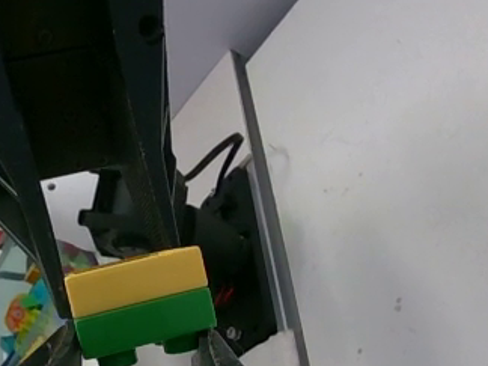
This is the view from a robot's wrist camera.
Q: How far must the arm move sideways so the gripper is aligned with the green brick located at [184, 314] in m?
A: Around 0.01 m right.
